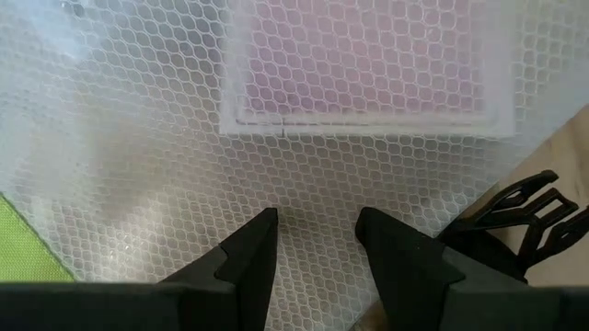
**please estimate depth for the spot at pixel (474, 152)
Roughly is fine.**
11 cm.

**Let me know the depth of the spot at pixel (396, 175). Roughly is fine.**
11 cm.

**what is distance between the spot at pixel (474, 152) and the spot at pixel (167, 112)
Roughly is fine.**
11 cm.

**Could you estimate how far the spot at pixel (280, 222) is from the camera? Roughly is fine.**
11 cm.

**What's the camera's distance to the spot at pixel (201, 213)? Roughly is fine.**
11 cm.

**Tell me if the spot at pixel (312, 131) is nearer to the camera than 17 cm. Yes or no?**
Yes.

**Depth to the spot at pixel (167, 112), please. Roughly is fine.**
11 cm.

